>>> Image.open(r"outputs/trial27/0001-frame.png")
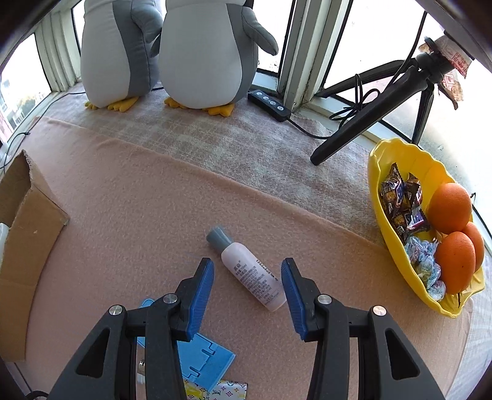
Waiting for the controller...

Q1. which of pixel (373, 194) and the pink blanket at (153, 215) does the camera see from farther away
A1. The pink blanket at (153, 215)

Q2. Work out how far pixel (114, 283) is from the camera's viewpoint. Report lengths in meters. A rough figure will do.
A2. 0.12 m

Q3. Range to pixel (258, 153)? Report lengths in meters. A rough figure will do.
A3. 0.19 m

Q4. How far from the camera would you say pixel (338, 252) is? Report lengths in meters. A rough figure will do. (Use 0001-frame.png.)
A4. 0.15 m

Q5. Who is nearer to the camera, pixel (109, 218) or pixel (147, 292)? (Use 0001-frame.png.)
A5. Pixel (147, 292)

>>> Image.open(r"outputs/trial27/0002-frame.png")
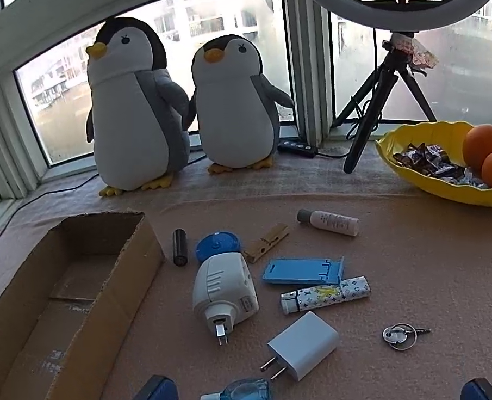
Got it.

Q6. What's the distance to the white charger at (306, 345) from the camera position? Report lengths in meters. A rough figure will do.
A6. 0.23 m

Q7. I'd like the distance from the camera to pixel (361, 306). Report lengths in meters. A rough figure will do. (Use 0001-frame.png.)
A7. 0.13 m

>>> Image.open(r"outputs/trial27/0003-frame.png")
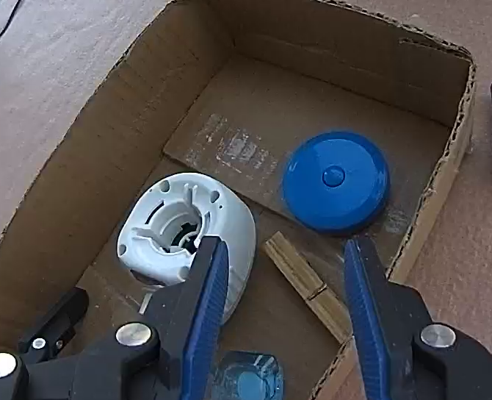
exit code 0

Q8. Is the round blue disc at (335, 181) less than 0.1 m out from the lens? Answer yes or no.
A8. No

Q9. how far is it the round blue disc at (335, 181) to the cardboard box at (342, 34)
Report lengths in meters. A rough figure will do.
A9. 0.07 m

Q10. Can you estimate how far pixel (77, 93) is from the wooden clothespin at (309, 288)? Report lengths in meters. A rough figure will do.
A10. 0.24 m

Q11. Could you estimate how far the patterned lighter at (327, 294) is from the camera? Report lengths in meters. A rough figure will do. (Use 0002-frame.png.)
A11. 0.29 m

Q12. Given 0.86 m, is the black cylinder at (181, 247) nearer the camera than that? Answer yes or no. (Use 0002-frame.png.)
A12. Yes

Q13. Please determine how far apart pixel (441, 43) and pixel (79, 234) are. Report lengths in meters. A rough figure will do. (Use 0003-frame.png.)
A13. 0.21 m

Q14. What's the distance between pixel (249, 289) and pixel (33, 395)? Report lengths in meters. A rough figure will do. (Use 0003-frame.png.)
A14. 0.15 m

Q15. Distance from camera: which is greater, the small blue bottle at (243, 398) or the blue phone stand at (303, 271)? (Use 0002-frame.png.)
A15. The blue phone stand

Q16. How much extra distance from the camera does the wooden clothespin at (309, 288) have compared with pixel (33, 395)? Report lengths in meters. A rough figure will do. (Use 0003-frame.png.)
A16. 0.12 m

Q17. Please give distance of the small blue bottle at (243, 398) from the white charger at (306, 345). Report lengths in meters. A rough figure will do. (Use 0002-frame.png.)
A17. 0.06 m

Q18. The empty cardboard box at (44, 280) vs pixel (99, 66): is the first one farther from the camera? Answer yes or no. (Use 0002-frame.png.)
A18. No

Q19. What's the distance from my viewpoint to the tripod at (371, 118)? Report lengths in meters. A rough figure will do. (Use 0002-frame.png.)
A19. 0.45 m

